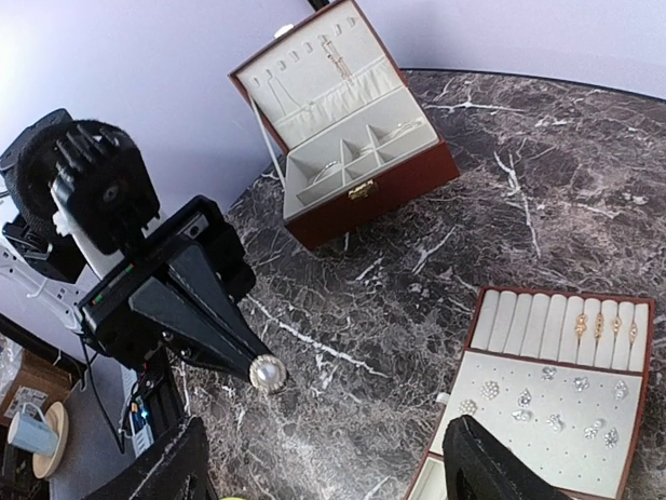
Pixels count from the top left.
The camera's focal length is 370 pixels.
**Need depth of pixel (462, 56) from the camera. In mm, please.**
The distance from the camera to pixel (462, 56) is 577 mm.

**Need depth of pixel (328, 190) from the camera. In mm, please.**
The distance from the camera to pixel (328, 190) is 534 mm.

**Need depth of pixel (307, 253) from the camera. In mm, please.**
The distance from the camera to pixel (307, 253) is 517 mm.

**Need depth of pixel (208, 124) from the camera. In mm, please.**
The distance from the camera to pixel (208, 124) is 713 mm.

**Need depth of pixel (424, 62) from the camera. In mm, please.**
The distance from the camera to pixel (424, 62) is 659 mm.

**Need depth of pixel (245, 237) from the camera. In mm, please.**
The distance from the camera to pixel (245, 237) is 641 mm.

